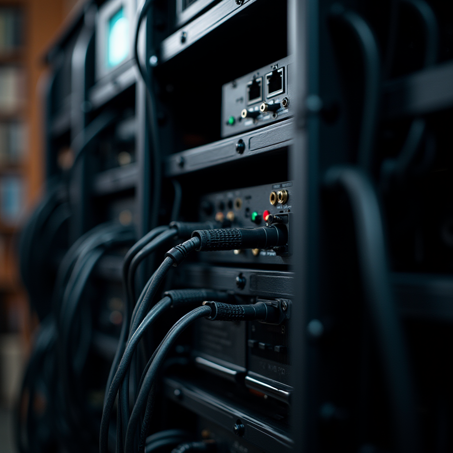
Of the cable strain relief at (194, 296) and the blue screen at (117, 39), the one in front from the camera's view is the cable strain relief.
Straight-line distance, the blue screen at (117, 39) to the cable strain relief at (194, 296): 0.346 m.
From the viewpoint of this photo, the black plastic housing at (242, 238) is 0.455 m away.
